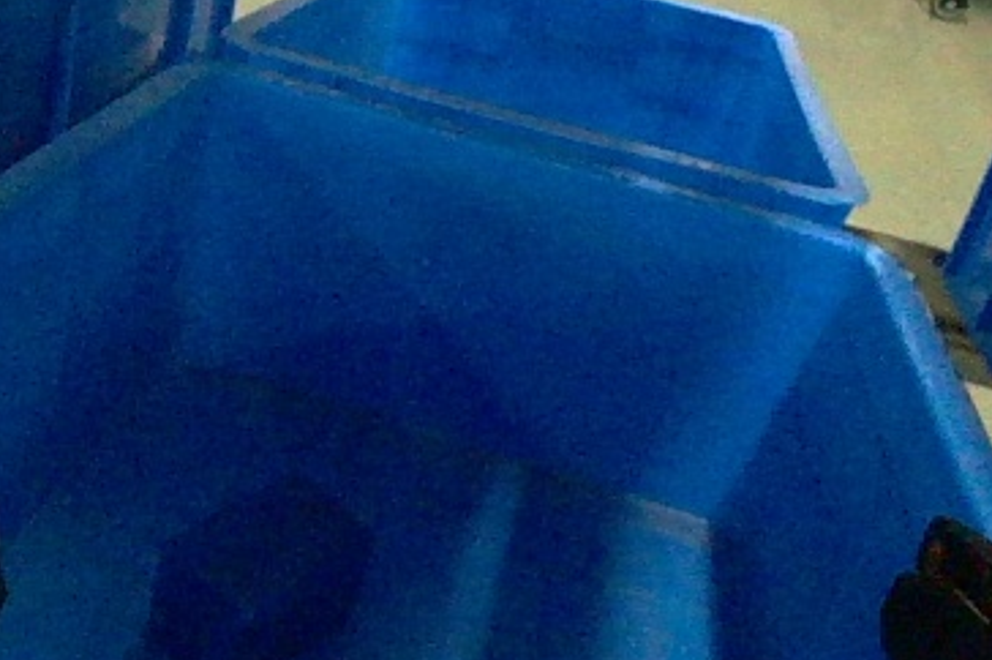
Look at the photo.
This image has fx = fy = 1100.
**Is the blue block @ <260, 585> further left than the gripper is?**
Yes.

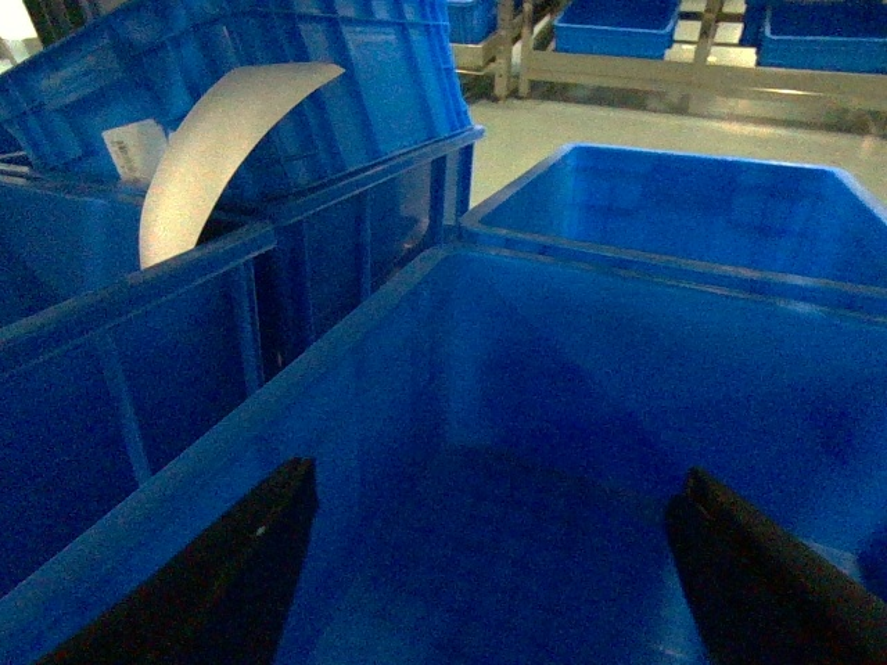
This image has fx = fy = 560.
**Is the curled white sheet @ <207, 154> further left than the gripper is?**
Yes.

